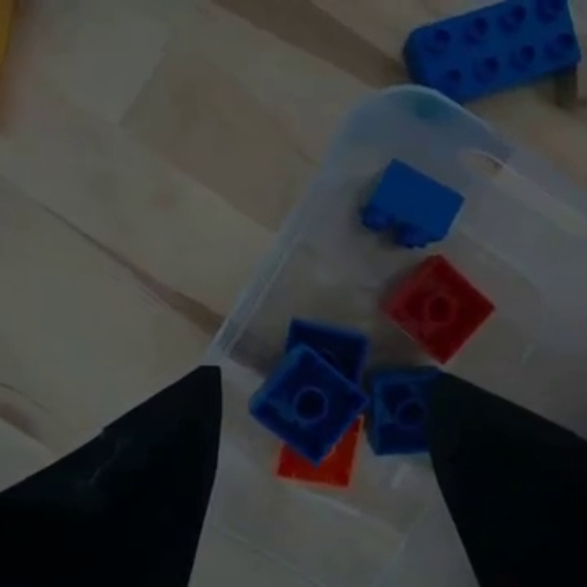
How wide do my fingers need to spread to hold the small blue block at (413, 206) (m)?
0.031 metres
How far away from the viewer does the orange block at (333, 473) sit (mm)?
220 millimetres
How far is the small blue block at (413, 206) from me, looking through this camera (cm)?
20.1 centimetres
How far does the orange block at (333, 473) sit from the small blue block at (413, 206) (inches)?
4.5 inches
